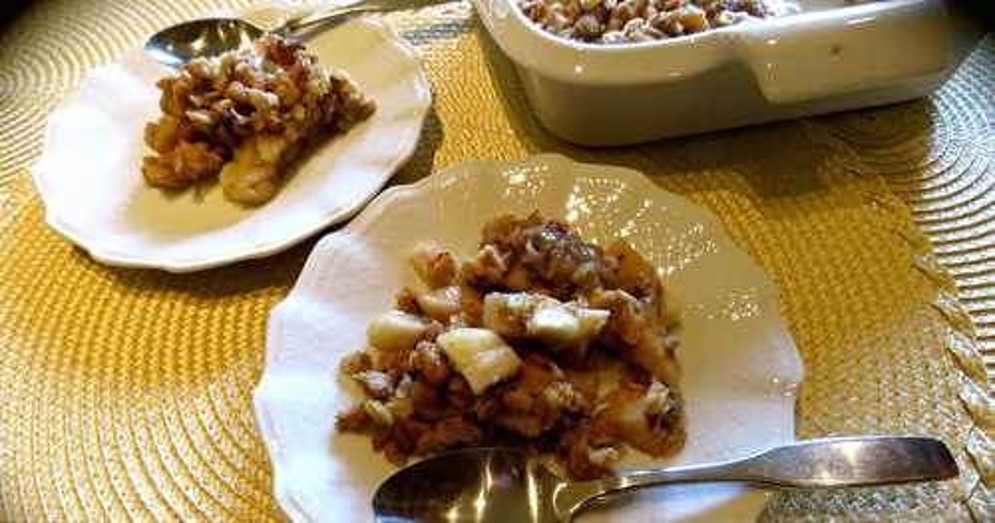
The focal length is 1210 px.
| the spot at pixel (373, 2) to the apple crumble dessert at (524, 352) dist | 259 millimetres |
| the apple crumble dessert at (524, 352) range from camera | 447 millimetres |
| viewer distance to the spot at pixel (126, 6) | 679 millimetres |
| the spoon bowl at (199, 38) observed depth | 621 millimetres |
| distance camera to the white scalloped plate at (203, 217) | 536 millimetres |
| depth order the spot at pixel (377, 384) vs the spot at pixel (373, 2) - farther | the spot at pixel (373, 2) |
| measured depth of the spot at pixel (416, 2) | 632 millimetres |
